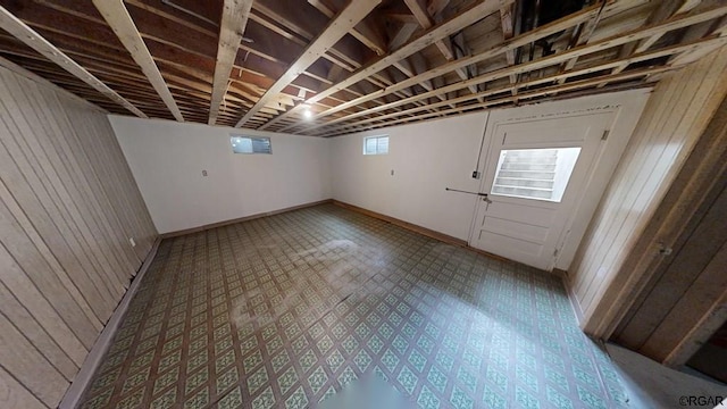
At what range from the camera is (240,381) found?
4.48 ft

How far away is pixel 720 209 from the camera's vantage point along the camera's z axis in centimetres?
121

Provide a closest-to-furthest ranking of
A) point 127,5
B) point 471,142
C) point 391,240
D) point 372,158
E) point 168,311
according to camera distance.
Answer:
point 127,5, point 168,311, point 471,142, point 391,240, point 372,158

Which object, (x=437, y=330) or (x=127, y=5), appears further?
(x=437, y=330)

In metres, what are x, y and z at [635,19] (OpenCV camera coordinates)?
(1.62, -1.10, 1.09)

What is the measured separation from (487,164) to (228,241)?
15.5 ft

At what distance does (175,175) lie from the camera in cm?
356

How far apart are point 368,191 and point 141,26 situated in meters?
3.96

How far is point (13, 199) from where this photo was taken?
120 centimetres

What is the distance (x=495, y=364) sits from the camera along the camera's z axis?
1.50 meters

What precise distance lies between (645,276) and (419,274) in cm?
184

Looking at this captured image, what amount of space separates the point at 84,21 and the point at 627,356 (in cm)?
455

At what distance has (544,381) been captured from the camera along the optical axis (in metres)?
1.39

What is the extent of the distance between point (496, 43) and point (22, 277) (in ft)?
11.3

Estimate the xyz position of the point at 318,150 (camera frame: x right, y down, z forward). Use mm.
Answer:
(-1312, -1578, 5363)

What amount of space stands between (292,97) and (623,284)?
3.67 m

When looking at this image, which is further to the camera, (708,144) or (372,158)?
(372,158)

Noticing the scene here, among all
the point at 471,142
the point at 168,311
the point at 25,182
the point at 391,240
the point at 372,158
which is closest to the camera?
the point at 25,182

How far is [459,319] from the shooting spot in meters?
1.88

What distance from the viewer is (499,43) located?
1214 mm

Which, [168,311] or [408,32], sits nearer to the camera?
[408,32]

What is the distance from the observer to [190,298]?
2139 millimetres

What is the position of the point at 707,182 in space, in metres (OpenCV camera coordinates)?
(2.23, -0.14, 1.19)
